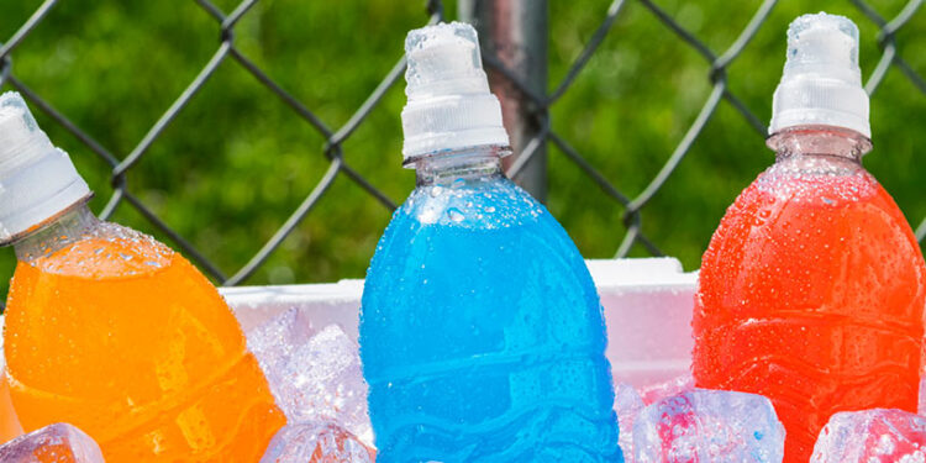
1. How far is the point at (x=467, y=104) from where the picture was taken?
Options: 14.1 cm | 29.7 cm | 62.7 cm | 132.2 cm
62.7 cm
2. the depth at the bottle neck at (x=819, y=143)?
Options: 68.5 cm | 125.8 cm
68.5 cm
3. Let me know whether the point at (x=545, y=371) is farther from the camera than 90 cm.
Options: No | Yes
No
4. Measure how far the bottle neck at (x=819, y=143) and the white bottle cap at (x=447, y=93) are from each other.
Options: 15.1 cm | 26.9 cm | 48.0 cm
15.1 cm
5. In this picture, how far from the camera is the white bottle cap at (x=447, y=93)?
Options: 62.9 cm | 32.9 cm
62.9 cm
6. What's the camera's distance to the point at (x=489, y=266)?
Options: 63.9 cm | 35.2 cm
63.9 cm
